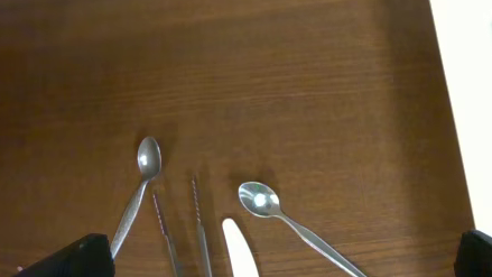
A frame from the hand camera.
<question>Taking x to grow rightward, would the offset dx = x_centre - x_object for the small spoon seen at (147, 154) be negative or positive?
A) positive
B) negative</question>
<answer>A) positive</answer>
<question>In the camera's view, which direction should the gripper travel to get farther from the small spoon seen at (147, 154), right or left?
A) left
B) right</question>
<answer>B) right</answer>
